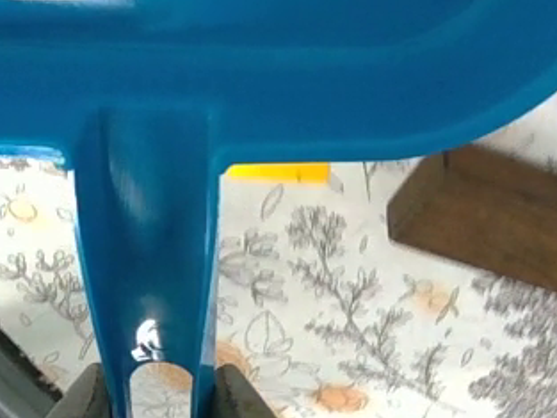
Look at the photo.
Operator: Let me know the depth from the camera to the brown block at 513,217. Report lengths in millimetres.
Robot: 212 millimetres
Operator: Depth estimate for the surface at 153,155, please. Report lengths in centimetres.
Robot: 10.6 centimetres
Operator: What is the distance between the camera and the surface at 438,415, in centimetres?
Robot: 30.7 centimetres
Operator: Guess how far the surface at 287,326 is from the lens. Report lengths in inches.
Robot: 10.7 inches
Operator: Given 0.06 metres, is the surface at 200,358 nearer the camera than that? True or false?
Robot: false
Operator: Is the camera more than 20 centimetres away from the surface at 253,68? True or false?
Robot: false
